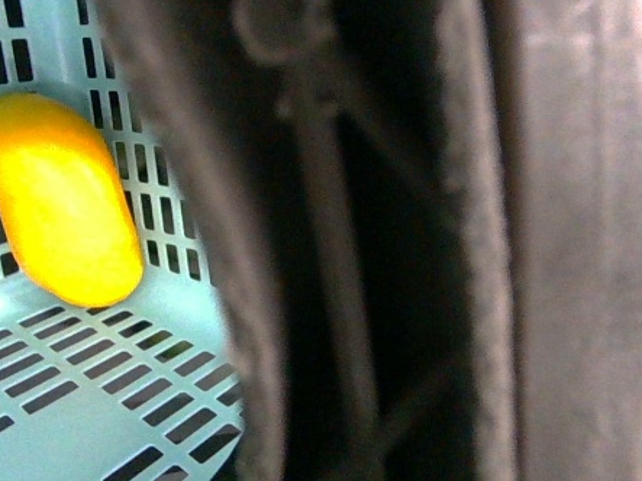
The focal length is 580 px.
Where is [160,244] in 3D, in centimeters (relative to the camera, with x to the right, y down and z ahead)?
(-8.9, 0.2, 31.9)

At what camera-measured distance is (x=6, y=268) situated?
0.31 m

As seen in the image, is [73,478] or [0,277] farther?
[0,277]

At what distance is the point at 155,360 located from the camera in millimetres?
270

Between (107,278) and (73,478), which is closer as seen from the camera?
(73,478)

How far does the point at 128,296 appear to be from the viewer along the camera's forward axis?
313 millimetres

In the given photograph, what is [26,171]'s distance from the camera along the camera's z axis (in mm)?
255

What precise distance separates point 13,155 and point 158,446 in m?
0.14

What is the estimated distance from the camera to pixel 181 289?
31.5 cm

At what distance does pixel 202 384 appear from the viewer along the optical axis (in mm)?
255

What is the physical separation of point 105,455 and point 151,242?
5.16 inches

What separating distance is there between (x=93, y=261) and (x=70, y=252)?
0.47 inches

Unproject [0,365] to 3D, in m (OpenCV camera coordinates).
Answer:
(-0.148, 0.058, 0.267)

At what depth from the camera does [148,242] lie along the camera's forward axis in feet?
1.06

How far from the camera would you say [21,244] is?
0.28m

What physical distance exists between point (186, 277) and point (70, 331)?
2.52 inches

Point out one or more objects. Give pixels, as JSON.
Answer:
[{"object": "handle", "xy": [436, 228]}]
